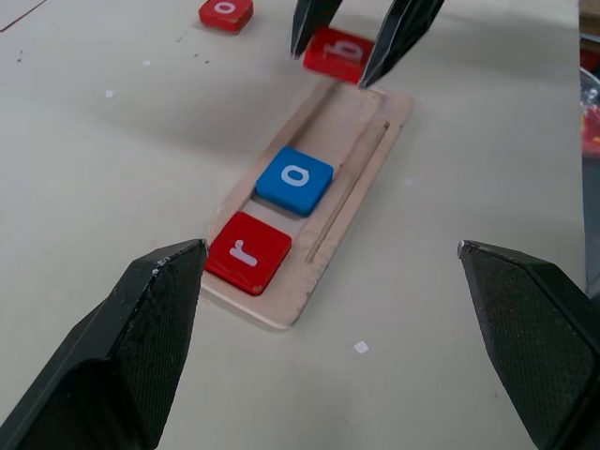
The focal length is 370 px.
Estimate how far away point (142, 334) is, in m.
0.066
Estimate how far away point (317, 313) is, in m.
0.163
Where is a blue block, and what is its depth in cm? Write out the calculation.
Pixel: (294, 182)
Edges: (267, 168), (322, 194)
Span in the image = √((322 − 267)² + (194 − 168)²) = 61 px
True span ≈ 3.2 cm
Depth = focal length × true span / span in the image = 370 × 3.2 / 61 = 19.4 cm
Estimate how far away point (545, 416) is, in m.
0.067
